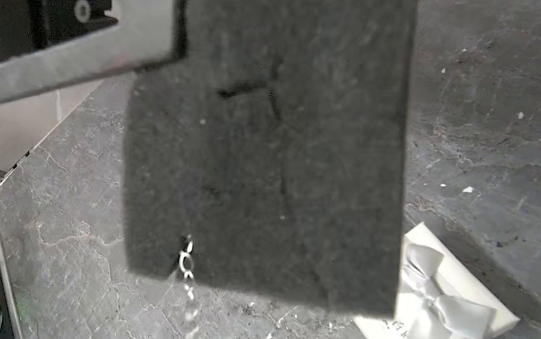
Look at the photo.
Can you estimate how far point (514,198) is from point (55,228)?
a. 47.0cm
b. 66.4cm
a
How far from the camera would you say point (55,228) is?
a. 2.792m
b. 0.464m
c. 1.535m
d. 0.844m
b
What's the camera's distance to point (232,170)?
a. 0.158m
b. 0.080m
b
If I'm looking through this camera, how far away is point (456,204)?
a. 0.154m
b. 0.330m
b
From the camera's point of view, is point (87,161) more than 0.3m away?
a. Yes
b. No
a
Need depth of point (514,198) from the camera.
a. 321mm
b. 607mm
a
